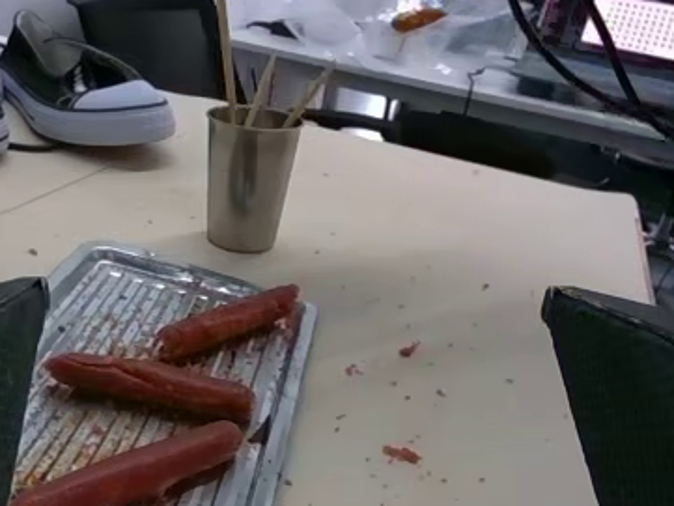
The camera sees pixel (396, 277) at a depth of 48.7 centimetres.
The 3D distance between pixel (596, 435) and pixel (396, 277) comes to 39.2 centimetres.
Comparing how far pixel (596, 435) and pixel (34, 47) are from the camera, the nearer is pixel (596, 435).
